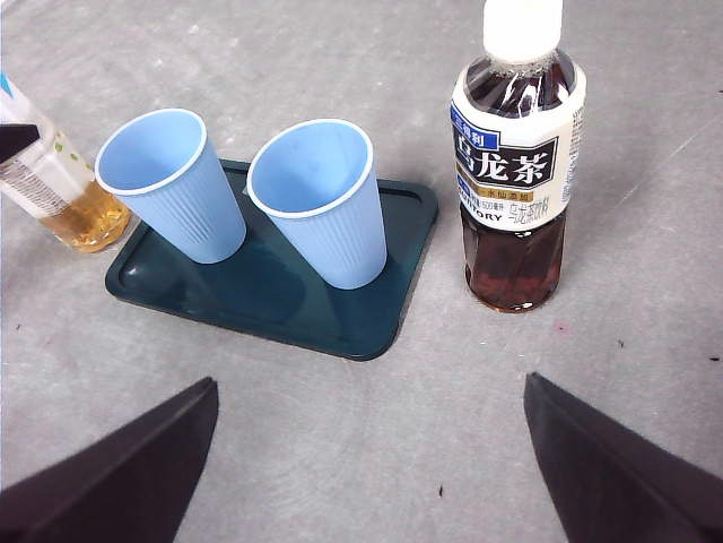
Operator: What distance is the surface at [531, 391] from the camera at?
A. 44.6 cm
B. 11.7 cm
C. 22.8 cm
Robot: B. 11.7 cm
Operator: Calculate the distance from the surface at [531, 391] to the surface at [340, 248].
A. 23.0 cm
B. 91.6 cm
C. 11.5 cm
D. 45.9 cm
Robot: A. 23.0 cm
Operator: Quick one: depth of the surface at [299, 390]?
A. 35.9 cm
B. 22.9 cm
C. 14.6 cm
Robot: A. 35.9 cm
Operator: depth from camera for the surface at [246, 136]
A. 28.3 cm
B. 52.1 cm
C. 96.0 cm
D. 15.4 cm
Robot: B. 52.1 cm
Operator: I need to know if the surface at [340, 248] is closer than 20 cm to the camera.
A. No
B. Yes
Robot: A. No
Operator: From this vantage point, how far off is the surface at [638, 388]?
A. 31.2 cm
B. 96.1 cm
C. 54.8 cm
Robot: A. 31.2 cm
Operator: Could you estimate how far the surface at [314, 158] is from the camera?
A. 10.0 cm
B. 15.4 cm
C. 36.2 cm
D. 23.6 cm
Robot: C. 36.2 cm
